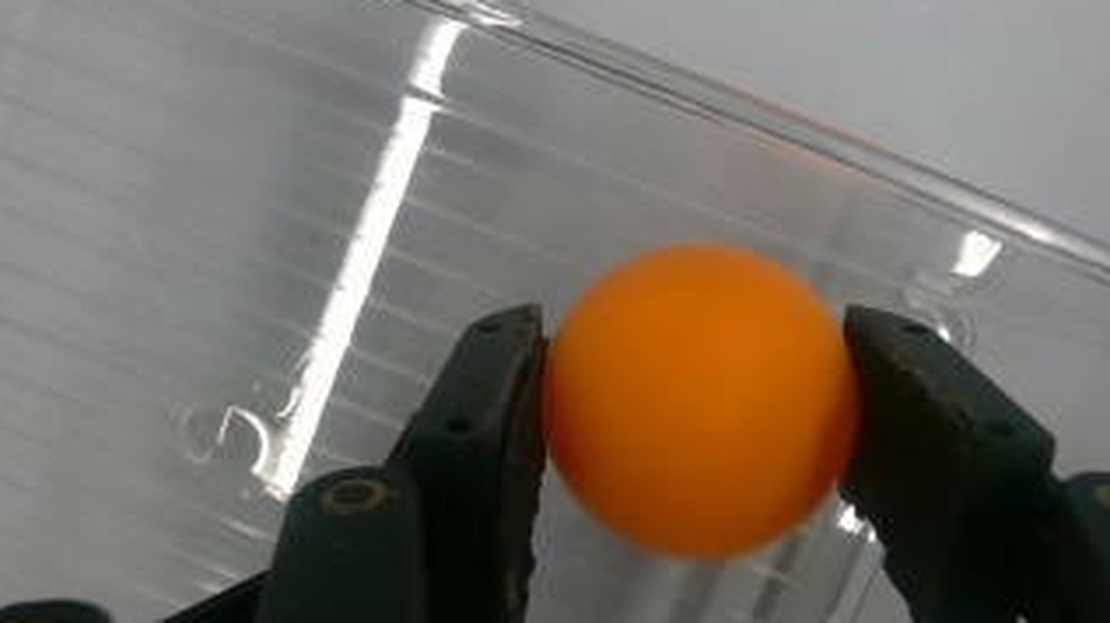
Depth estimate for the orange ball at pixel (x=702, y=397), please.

Around 3.0 in.

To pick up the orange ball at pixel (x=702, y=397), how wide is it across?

Around 1.3 in.

